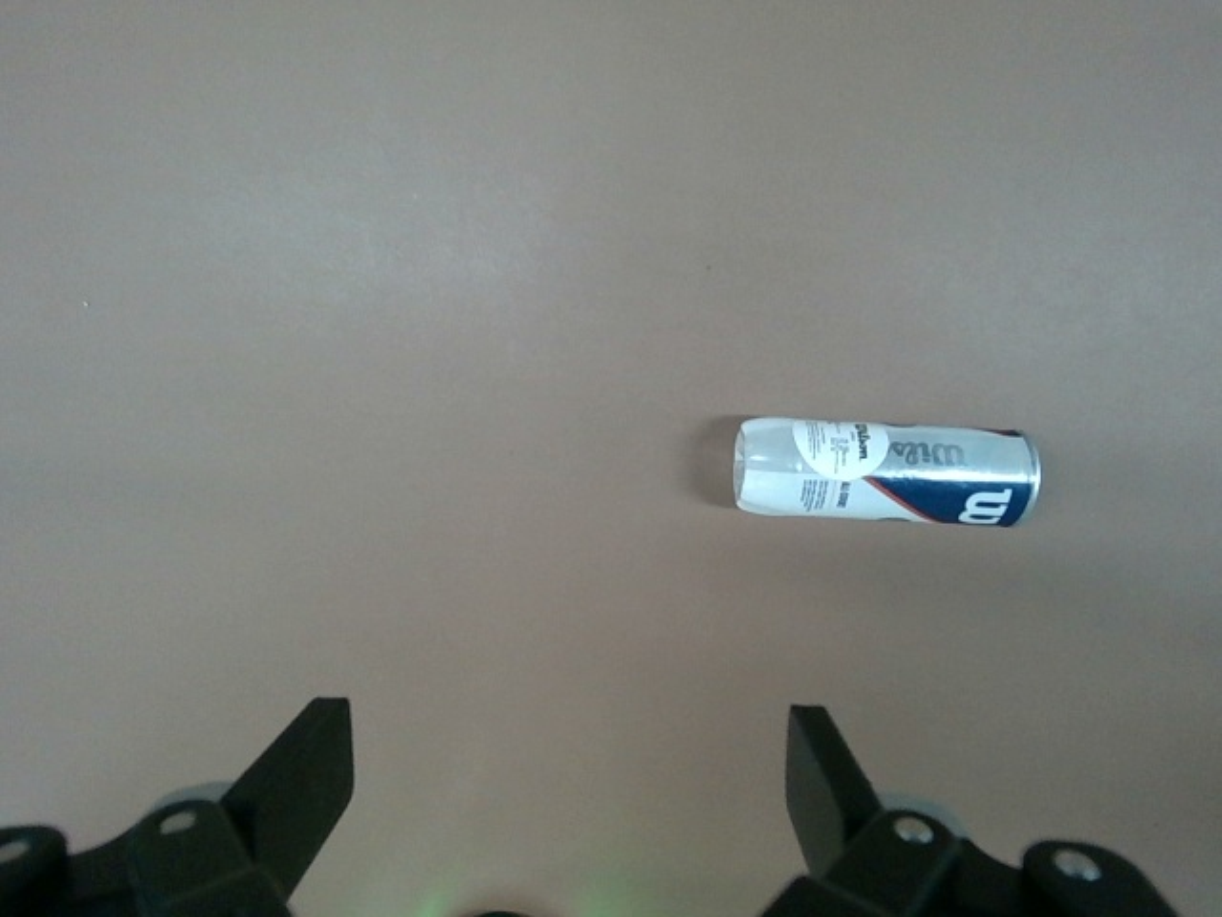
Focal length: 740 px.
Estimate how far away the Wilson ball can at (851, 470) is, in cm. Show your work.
Actual size ≈ 21.8 cm
Opposite edges: (734, 464), (1039, 480)
Size in pixels = √((1039 − 734)² + (480 − 464)²) = 305 px
Distance from the camera = focal length × actual size ÷ size in pixels = 740 × 21.8 ÷ 305 = 52.9 cm
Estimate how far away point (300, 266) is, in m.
0.586
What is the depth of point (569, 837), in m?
0.676
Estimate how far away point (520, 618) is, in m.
0.637
